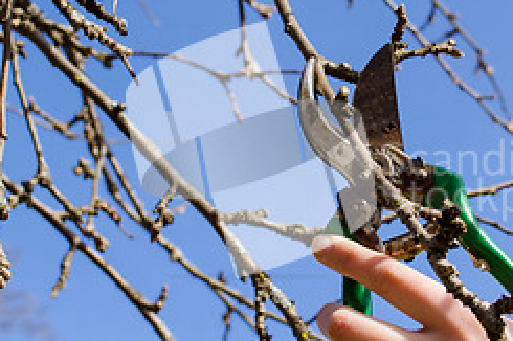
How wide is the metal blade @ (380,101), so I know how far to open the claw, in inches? 0.9
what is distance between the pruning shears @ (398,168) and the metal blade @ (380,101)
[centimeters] 3.6
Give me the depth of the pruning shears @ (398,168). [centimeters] 64.1
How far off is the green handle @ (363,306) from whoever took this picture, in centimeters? 64.1
